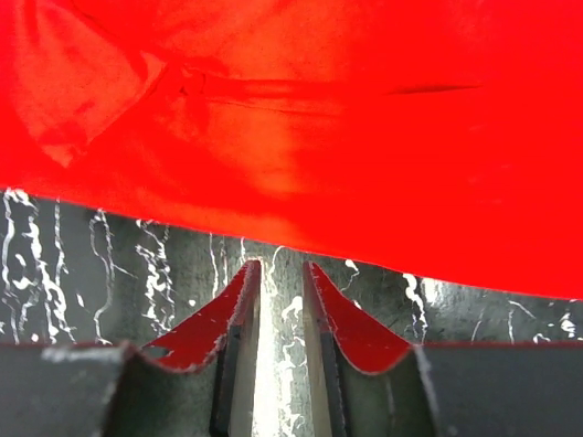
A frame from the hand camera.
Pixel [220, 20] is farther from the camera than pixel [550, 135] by 51 mm.
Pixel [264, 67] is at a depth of 297 mm.
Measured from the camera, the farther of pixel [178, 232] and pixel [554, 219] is pixel [178, 232].
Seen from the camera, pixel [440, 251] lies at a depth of 272 mm.
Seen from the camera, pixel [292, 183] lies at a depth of 295 mm.
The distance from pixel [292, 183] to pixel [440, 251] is 105 mm.
